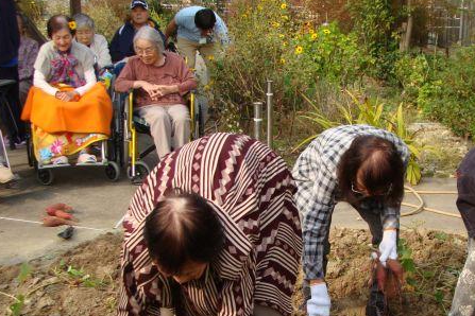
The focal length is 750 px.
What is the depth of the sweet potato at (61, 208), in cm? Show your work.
Edge pixels: (45, 210), (72, 208)
True span ≈ 19.4 cm
Span in pixels = √((72 - 45)² + (210 - 208)²) = 27 px
Distance from the camera = focal length · true span / span in pixels = 750 · 19.4 / 27 = 538.9 cm
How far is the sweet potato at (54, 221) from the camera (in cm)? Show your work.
Edge pixels: (42, 221), (69, 221)
True span ≈ 18.7 cm
Span in pixels = 69 - 42 = 27 px
Distance from the camera = focal length · true span / span in pixels = 750 · 18.7 / 27 = 519.4 cm
